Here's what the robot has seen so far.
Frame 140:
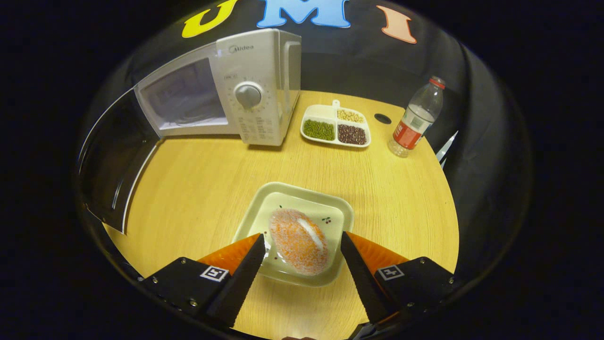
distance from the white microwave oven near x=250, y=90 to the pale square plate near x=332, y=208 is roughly 24 cm
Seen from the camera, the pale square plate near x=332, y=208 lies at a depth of 23 cm.
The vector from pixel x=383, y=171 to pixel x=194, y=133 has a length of 45 cm.
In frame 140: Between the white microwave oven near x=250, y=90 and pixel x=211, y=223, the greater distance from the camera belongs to pixel x=211, y=223.
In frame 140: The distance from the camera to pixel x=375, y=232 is 20 cm.
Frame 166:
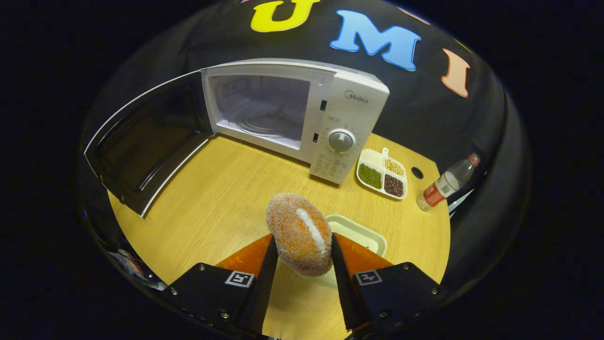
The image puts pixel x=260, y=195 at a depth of 31 cm.
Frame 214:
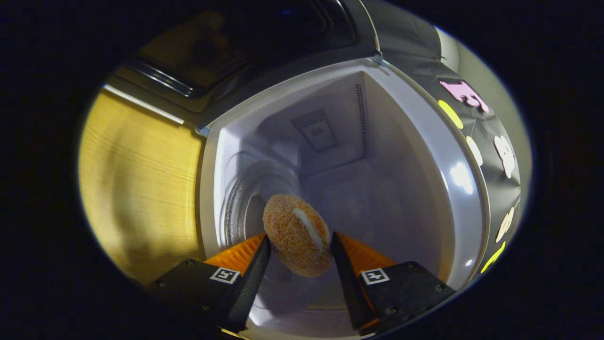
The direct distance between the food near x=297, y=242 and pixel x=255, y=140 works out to 15 cm.
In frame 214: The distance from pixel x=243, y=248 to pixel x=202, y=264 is 4 cm.
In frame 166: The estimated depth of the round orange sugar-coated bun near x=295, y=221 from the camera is 12 cm.
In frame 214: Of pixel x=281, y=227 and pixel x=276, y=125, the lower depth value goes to pixel x=281, y=227.
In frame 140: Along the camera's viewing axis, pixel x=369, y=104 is 44 cm out.
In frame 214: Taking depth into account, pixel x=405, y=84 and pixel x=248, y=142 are 19 cm apart.
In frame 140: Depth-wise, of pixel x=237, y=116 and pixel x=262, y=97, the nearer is pixel x=262, y=97.
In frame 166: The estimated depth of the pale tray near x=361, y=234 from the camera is 27 cm.
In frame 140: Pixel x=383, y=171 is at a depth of 27 cm.
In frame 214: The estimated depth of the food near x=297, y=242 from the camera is 11 cm.
